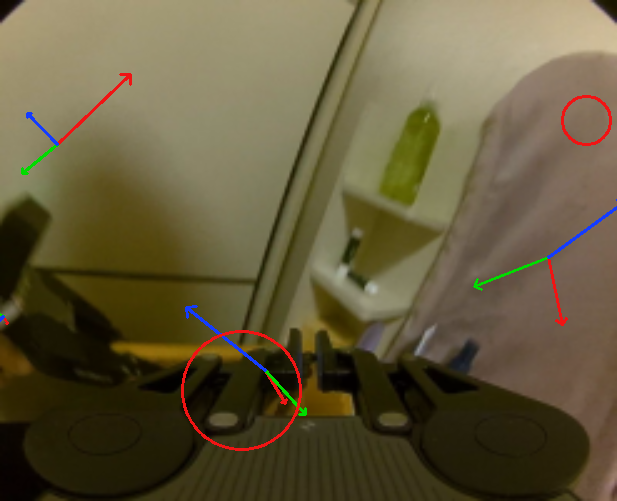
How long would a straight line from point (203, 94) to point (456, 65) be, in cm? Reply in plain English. Roughly 41.2 cm.
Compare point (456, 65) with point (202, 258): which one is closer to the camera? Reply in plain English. It looks like point (456, 65) is nearer.
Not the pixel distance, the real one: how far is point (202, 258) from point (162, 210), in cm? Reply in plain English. About 12.1 cm.
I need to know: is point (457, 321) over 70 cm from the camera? no
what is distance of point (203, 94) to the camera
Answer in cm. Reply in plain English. Maybe 38.6 cm.
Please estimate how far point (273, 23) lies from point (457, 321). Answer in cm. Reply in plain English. They're about 56.1 cm apart.
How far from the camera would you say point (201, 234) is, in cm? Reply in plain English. About 49.4 cm from the camera.
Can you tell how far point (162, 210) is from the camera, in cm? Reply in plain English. 43.7 cm, roughly.
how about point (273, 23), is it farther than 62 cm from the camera no
